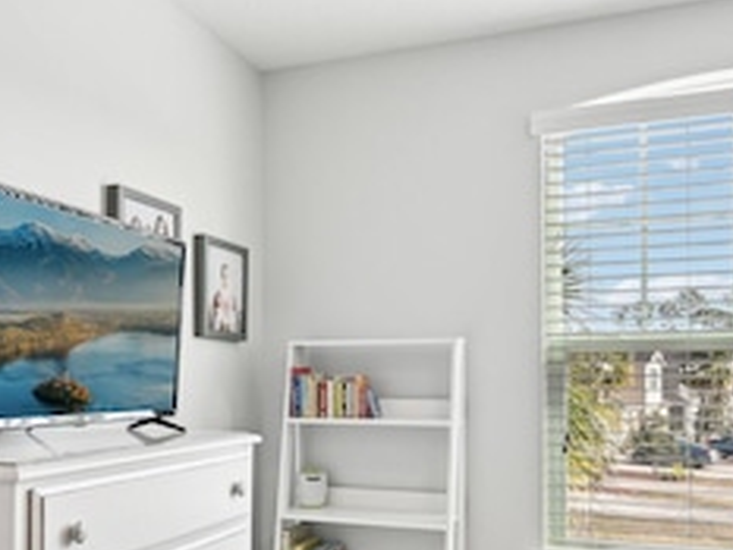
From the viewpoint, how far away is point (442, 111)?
334 centimetres

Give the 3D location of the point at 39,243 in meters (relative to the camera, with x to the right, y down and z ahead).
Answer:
(-0.63, -0.05, 1.59)

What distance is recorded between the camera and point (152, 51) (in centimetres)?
277

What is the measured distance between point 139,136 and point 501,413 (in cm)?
158

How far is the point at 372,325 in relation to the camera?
10.8ft

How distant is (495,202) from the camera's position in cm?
323

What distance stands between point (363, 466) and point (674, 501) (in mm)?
1090

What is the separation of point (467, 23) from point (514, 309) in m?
1.01

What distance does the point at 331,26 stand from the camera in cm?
317

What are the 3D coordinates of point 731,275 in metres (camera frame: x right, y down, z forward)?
(1.18, 0.03, 3.01)

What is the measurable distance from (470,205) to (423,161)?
0.82ft

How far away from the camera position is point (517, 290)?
3.16 meters

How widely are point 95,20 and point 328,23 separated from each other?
927 millimetres

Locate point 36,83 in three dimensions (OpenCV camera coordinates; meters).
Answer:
(-0.85, -0.48, 2.19)

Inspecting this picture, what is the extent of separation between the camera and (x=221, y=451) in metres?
1.88

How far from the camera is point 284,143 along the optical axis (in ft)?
11.5

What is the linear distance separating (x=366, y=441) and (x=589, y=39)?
162 cm

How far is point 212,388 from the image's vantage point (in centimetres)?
299
